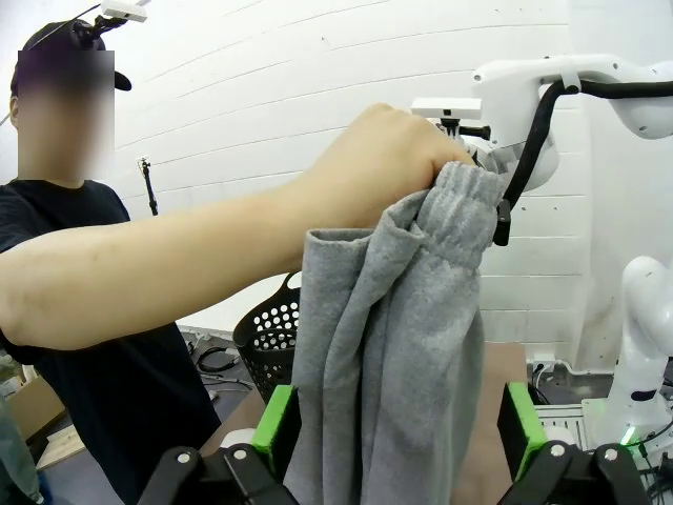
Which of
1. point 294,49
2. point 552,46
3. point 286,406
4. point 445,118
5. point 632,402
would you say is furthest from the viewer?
point 294,49

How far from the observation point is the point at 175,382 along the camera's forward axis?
0.639 m

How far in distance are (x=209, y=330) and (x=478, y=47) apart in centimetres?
158.8

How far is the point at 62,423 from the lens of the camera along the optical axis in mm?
1846

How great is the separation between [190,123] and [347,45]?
1.027 metres

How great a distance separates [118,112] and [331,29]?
5.220ft

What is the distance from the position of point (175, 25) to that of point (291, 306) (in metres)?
2.019

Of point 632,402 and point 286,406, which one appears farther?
point 632,402

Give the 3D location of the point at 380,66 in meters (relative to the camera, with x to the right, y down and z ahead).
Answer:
(0.211, -0.891, 1.620)

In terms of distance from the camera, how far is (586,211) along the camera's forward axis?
1460 mm

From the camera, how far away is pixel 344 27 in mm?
1605

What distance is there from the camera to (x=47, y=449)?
161.4 cm

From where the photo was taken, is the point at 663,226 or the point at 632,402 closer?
the point at 632,402

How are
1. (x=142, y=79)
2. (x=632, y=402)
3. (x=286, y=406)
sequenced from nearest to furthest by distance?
(x=286, y=406) → (x=632, y=402) → (x=142, y=79)

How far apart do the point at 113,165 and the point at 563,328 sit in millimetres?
3040

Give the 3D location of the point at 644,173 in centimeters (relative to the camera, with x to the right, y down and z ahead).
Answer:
(139.1, -38.0, 127.7)

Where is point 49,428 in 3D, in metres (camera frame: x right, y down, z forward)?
(-1.851, 1.111, 1.788)

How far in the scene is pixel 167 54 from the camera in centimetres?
193.1

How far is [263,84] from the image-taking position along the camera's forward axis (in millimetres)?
1832

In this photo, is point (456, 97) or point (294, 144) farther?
point (294, 144)

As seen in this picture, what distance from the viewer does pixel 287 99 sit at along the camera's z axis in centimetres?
181.8

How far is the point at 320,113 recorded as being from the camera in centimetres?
178.8

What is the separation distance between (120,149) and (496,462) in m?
2.744
